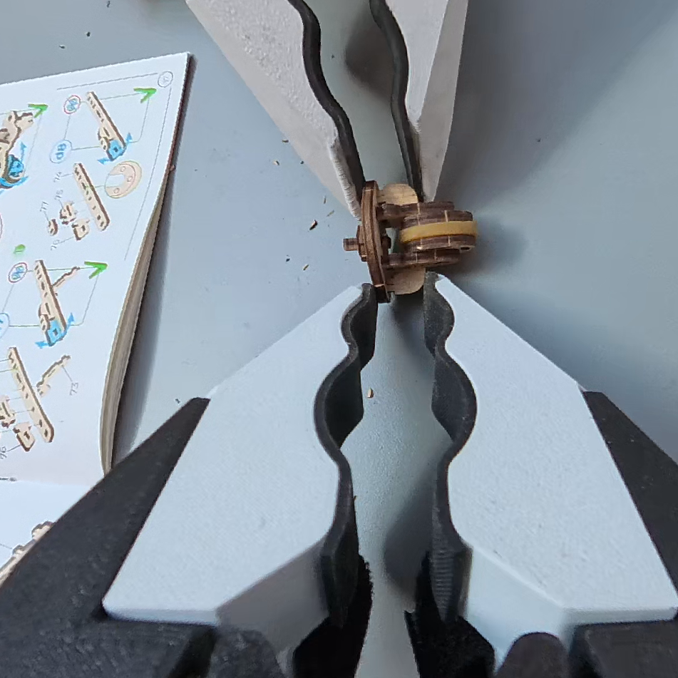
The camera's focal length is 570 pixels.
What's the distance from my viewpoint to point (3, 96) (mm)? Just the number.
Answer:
250
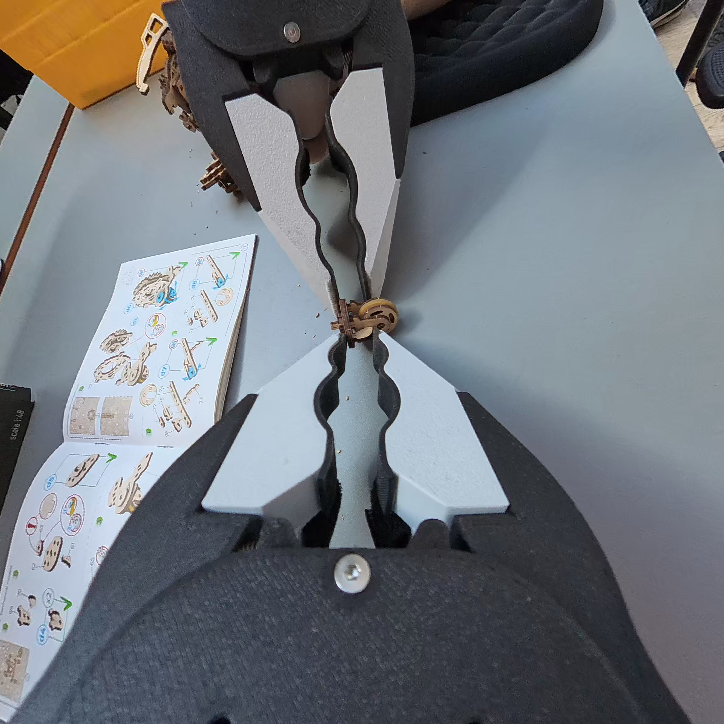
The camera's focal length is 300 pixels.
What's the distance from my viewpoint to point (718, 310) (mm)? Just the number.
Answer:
123
